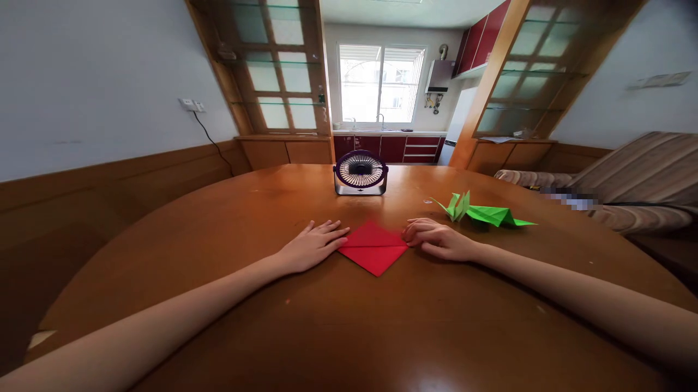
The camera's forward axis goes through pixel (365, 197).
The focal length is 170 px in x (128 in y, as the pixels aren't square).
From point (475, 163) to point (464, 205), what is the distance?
1697 mm

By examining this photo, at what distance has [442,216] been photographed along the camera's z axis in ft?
1.439

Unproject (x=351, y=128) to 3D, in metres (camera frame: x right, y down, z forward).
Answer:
(-0.247, -1.617, 3.076)

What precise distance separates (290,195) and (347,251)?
1.106 ft

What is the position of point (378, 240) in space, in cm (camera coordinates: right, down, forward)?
(2.6, 11.2, 33.6)

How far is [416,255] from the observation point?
1.015ft

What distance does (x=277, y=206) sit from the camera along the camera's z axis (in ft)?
1.533

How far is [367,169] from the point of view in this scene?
20.75 inches

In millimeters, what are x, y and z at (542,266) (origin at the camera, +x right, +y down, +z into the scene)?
(247, 128, 242)

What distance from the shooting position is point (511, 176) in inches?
57.52

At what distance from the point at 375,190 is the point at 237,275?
439mm

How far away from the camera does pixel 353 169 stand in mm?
513

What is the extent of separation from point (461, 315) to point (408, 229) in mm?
168

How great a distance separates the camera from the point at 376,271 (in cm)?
27.8

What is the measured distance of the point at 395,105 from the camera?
3474 mm

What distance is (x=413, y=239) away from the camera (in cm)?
32.8
